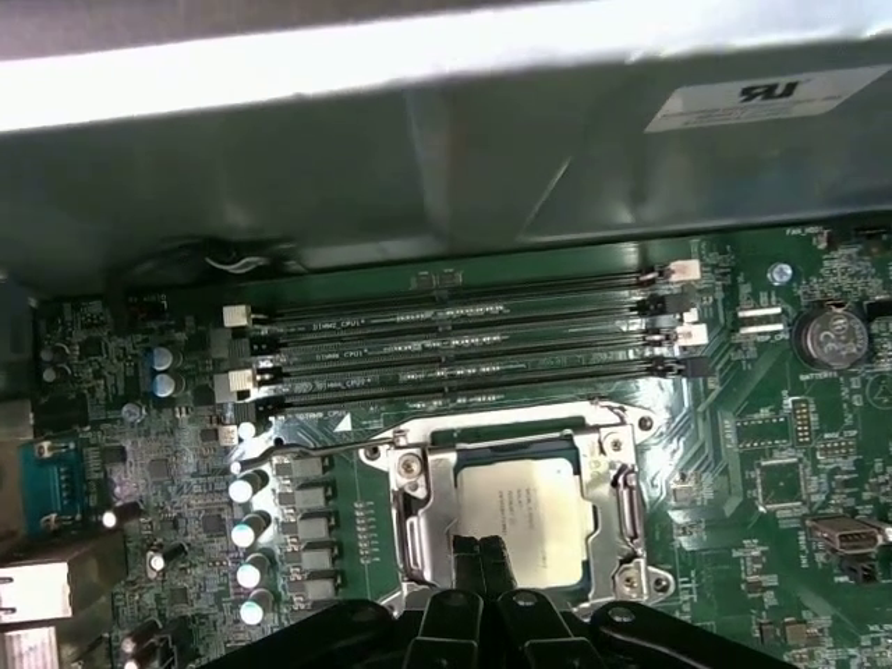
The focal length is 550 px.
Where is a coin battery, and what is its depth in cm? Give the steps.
Location: (832, 336)
Edges: (831, 301), (831, 370)
Span in pixels = 370 − 301 = 69 px
Physical span ≈ 2.3 cm
Depth = focal length × physical span ÷ span in pixels = 550 × 2.3 ÷ 69 = 18.3 cm
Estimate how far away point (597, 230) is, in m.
0.173
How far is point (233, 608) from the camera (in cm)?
19.0
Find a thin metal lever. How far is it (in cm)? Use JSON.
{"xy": [329, 449], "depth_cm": 18.9}
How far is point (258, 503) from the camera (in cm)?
19.1
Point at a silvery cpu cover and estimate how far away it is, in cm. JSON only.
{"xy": [439, 509], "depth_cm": 18.3}
